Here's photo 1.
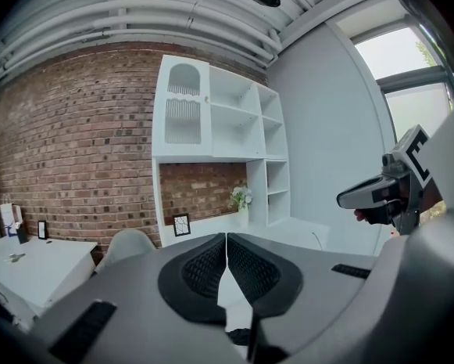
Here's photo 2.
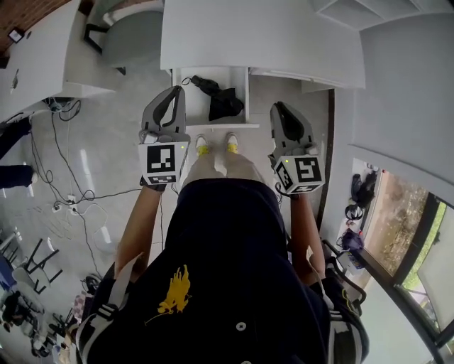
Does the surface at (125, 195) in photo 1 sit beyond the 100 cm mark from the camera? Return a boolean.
false
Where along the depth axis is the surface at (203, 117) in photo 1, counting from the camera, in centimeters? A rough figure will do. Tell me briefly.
The camera is 56 cm from the surface at (203, 117) in photo 1.
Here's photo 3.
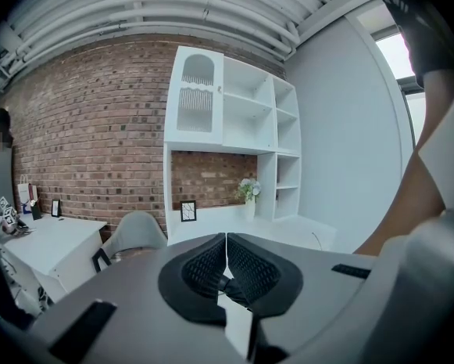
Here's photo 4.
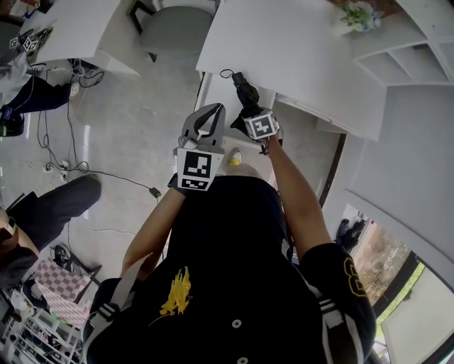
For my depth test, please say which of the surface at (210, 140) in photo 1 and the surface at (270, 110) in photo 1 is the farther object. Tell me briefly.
It's the surface at (270, 110) in photo 1.
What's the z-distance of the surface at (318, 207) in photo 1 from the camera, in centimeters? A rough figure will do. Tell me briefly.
Approximately 99 cm.
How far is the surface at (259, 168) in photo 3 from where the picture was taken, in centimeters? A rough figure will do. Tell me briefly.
94 cm.
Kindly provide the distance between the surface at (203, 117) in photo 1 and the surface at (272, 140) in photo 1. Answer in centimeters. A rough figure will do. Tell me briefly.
About 72 cm, straight-line.
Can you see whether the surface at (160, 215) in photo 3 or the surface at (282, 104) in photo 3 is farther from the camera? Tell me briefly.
That's the surface at (282, 104) in photo 3.
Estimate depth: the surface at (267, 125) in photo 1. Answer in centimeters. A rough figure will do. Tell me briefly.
Somewhere near 95 cm.
